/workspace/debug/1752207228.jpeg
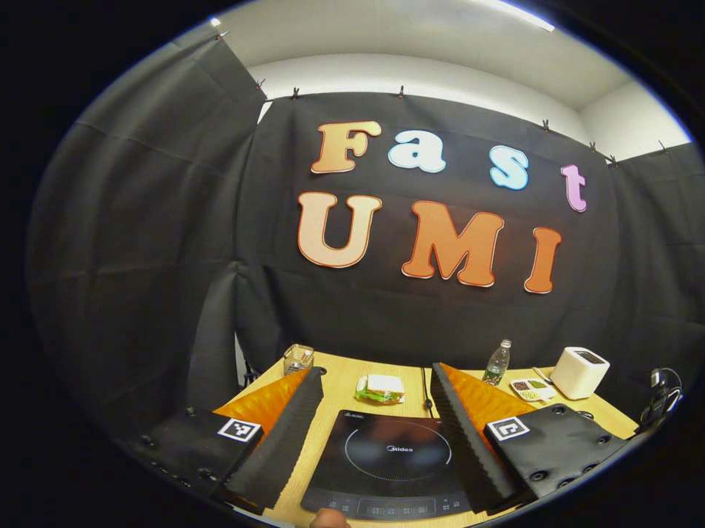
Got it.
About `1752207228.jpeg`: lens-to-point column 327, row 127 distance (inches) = 29.5
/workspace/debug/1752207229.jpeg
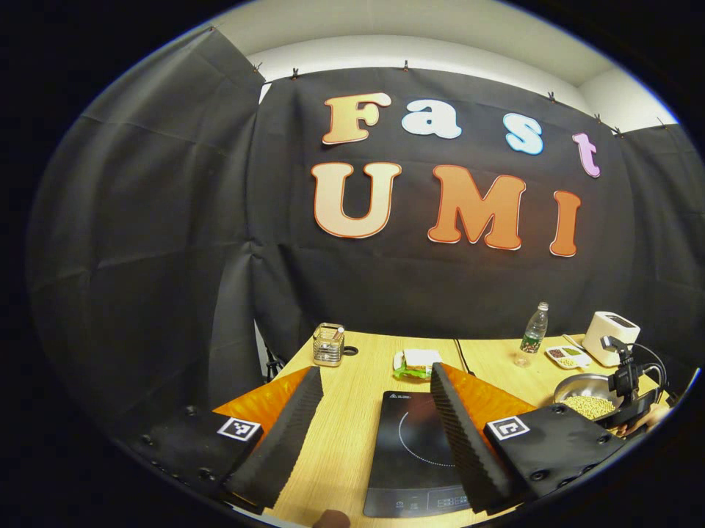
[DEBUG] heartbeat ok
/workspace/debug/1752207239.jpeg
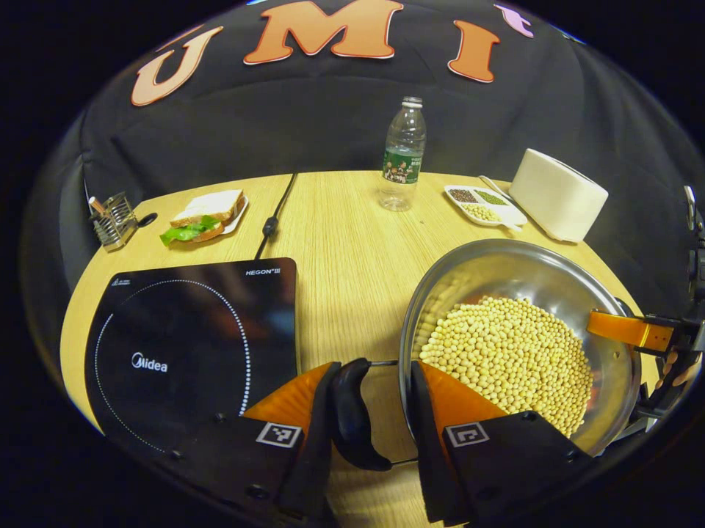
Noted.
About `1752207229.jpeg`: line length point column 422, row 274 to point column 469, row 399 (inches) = 25.7
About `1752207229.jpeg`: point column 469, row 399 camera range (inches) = 3.3
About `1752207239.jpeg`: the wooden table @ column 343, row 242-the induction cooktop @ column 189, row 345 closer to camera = induction cooktop
